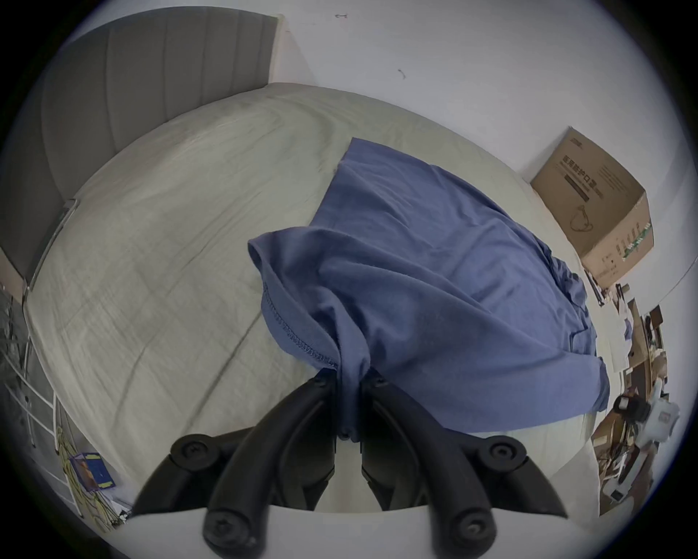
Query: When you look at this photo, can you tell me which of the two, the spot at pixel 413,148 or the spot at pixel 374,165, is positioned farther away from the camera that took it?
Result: spot at pixel 413,148
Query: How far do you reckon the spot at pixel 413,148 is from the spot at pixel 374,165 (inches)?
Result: 7.2
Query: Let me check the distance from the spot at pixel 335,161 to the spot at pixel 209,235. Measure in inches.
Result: 7.2
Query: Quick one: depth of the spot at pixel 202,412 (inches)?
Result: 3.2
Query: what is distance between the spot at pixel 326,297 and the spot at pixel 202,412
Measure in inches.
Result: 4.2
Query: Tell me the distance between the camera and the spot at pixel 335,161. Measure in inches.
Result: 9.6
